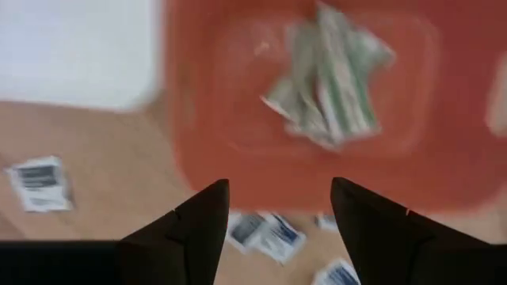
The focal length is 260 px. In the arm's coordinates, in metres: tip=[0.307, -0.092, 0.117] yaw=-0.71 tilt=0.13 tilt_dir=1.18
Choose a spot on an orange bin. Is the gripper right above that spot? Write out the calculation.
Orange bin: pixel (245, 170)
Spot straight below the gripper: (272, 133)
Offset right in the image ≈ -0.022 m
Offset up in the image ≈ -0.027 m
Image right, in the arm's axes = (cos(yaw), sin(yaw)) = (cos(-0.71), sin(-0.71)) = (0.758, -0.652)
Image up, in the arm's axes = (-sin(yaw), cos(yaw)) = (0.652, 0.758)
Move = offset right × image right + offset up × image up = -0.022 × (0.758, -0.652) + (-0.027) × (0.652, 0.758) = (-0.034, -0.006) m
New position = tip + move = (0.307, -0.092) + (-0.034, -0.006) = (0.273, -0.098) m
Length of the move = √((-0.034)² + (-0.006)²) = 0.035 m
Lined up (within 0.02 m)? 0.035 ≥ 0.02, so no
